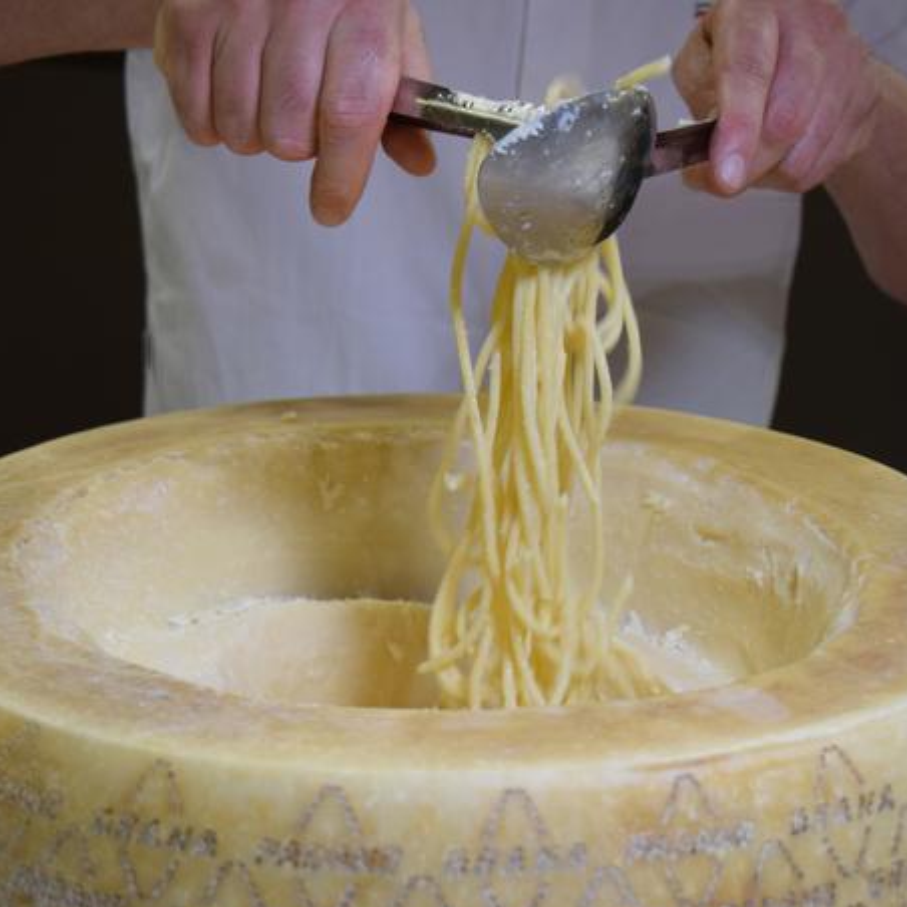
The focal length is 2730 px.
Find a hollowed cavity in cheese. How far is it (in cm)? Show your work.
Pixel: (372, 568)
Edge pixels: (17, 556), (853, 574)
Size in pixels = sqrt((853 - 17)**2 + (574 - 556)**2) = 836 px
True size ~ 31.0 cm
Distance = focal length * true size / size in pixels = 2730 * 31.0 / 836 = 101.2 cm
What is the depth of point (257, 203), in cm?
124.6
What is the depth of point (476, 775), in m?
0.751
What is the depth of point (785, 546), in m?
0.959
